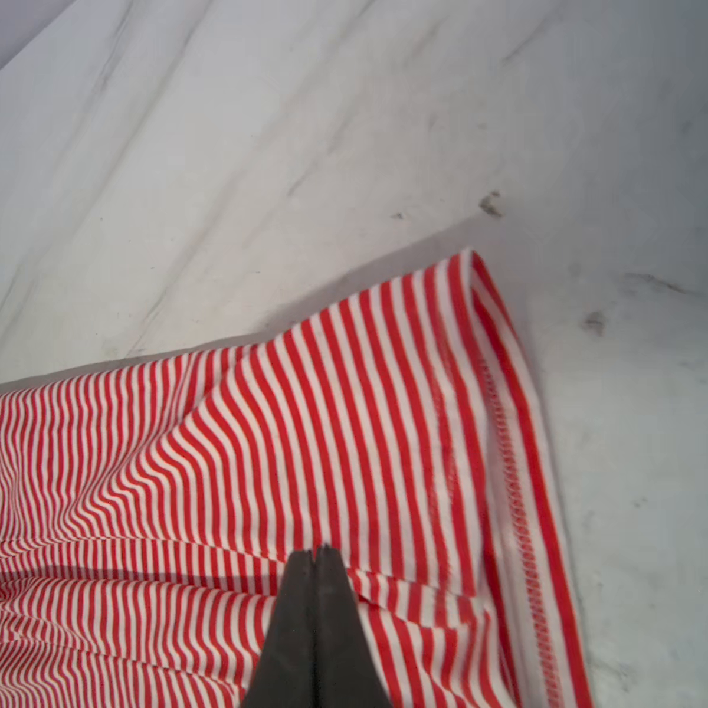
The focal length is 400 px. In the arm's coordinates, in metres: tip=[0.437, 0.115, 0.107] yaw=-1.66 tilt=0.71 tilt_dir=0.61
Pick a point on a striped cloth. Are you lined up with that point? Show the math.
Striped cloth: at (114, 502)
Spot straight below the gripper: (398, 486)
Gap right in the image ≈ -0.173 m
Gap up in the image ≈ -0.031 m
Image right, in the arm's axes = (cos(yaw), sin(yaw)) = (cos(-1.66), sin(-1.66)) = (-0.089, -0.996)
Image up, in the arm's axes = (-sin(yaw), cos(yaw)) = (0.996, -0.089)
Move = gap right × image right + gap up × image up = -0.173 × (-0.089, -0.996) + (-0.031) × (0.996, -0.089) = (-0.015, 0.175) m
Goal = tip + move = (0.437, 0.115) + (-0.015, 0.175) = (0.422, 0.290) m
Length of the move = √((-0.015)² + 0.175²) = 0.176 m
Lined up (within 0.02 m)? 0.176 ≥ 0.02, so no
